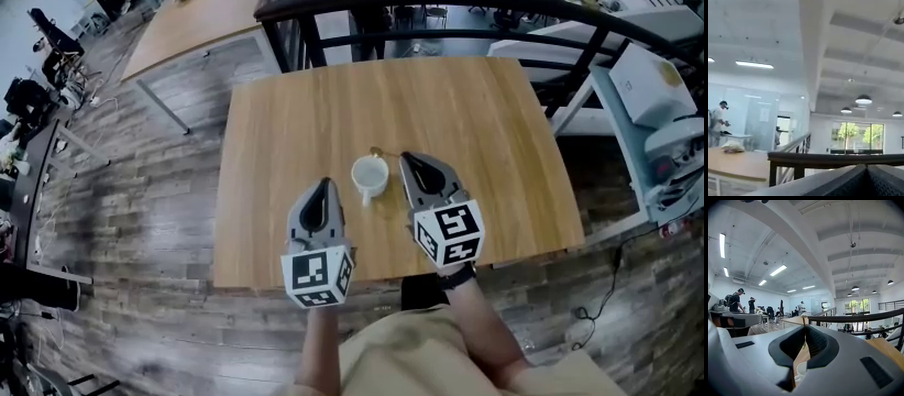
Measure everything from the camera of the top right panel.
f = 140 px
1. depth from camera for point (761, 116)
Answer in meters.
Around 5.361 m.
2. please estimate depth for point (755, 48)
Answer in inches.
Somewhere near 205.4 in.
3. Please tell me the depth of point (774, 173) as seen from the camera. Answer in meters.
Its depth is about 0.788 m.
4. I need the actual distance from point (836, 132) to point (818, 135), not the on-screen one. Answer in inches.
31.2 in
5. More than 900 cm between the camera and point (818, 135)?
no
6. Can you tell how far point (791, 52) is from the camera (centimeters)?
Depth: 507.2 cm.
